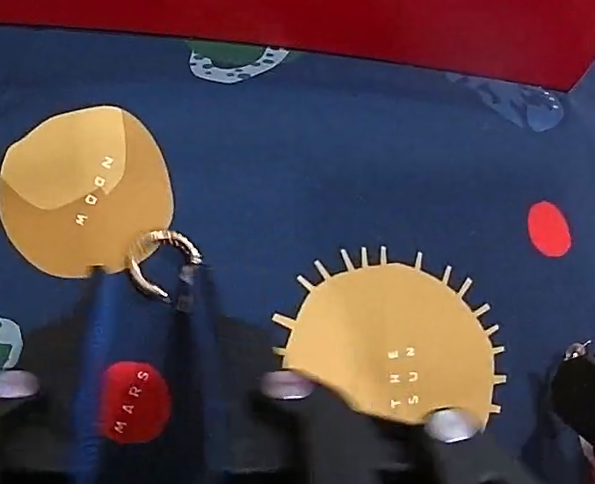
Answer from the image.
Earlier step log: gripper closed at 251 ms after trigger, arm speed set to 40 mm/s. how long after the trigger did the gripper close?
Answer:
251 ms
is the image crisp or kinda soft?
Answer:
It's somewhat soft, with slight blur and little fine detail.
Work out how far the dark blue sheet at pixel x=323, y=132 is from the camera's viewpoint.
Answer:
Around 161 mm.
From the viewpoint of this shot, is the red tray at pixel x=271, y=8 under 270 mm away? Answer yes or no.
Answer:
Yes
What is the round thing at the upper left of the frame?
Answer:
It's a tan and yellow moon printed on the blue fabric.
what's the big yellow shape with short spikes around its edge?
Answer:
It's a printed picture of the sun, labelled THE SUN.
